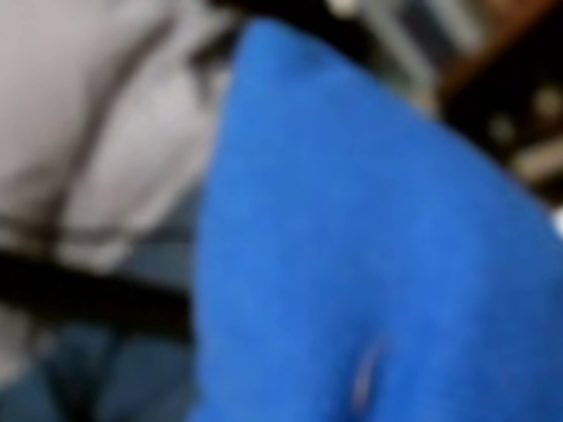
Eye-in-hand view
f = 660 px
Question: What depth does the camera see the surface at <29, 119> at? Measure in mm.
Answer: Somewhere near 786 mm.

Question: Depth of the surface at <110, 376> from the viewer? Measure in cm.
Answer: About 58.6 cm from the camera.

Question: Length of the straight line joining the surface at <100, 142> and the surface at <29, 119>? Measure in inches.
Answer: approx 3.0 in

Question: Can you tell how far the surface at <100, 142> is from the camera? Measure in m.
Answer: 0.808 m.

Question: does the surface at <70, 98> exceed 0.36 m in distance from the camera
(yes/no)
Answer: yes

